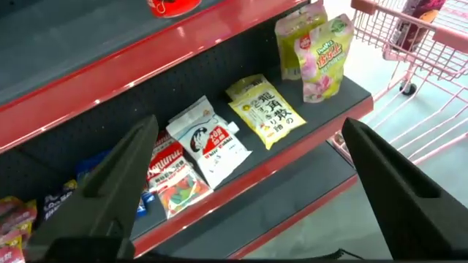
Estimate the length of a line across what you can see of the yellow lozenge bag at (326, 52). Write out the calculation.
True size ≈ 19.4 cm
Endpoints: (321, 25), (334, 94)
Size in the image = √((334 − 321)² + (94 − 25)²) = 70 px
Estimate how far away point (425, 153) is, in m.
1.040
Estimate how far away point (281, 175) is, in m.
1.014
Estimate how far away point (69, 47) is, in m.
0.284
